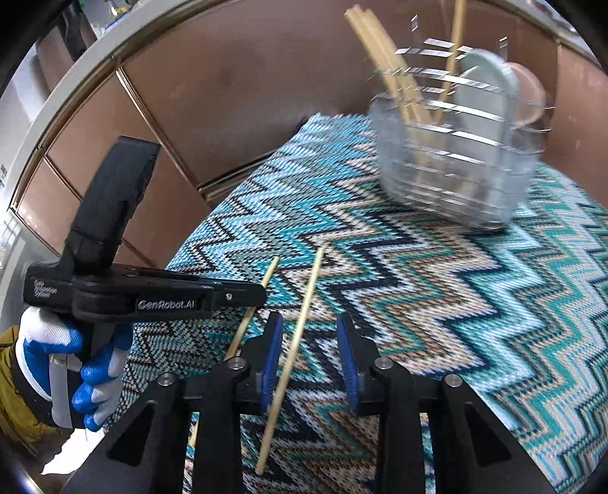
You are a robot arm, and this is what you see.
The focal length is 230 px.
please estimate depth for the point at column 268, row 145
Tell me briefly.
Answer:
Depth: 38.6 centimetres.
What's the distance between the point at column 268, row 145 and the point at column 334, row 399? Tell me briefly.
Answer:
approx 39.9 centimetres
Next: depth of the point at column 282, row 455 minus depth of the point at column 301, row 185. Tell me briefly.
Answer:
Looks like -14.1 centimetres.
